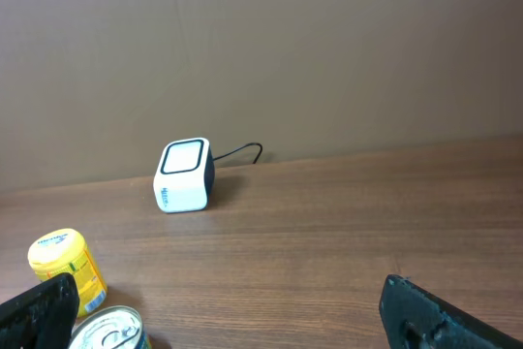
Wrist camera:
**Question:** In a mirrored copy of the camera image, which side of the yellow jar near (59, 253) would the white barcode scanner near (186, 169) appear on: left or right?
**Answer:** Left.

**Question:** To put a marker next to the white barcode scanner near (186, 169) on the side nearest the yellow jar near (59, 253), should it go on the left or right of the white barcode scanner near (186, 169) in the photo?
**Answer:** Left.

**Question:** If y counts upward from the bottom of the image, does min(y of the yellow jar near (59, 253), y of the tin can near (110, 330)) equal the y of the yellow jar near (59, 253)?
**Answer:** No.

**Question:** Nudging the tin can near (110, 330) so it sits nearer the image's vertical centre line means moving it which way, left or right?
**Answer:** Right.

